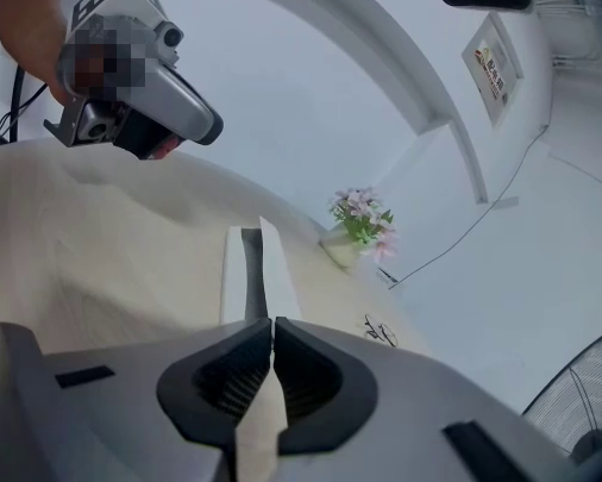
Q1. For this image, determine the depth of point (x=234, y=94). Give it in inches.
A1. 20.2

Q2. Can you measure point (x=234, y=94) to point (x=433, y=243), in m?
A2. 1.312

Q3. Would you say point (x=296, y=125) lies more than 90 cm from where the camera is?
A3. no

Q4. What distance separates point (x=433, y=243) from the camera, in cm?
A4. 102.9

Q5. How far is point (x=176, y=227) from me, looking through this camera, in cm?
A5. 17.7

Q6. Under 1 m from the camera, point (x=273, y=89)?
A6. yes

